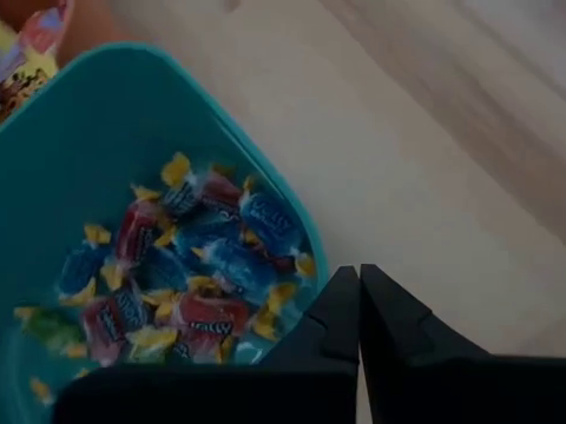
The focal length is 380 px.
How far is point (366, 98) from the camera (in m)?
0.204
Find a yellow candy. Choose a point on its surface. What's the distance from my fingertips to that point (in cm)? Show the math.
Where the fingertips would meet: pixel (349, 279), depth ~ 10.9 cm
Yellow candy: pixel (176, 170), depth ~ 17.8 cm
Forward = object depth - fingertip depth = 17.8 - 10.9 = 6.9 cm
Right of the fingertips ~ -7.4 cm
Down from the fingertips ~ -3.9 cm
Distance = sqrt(forward**2 + right**2 + down**2) = sqrt(6.9**2 + (-7.4)**2 + (-3.9)**2) = 10.8 cm
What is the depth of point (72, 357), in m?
0.185
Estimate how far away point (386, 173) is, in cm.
19.0
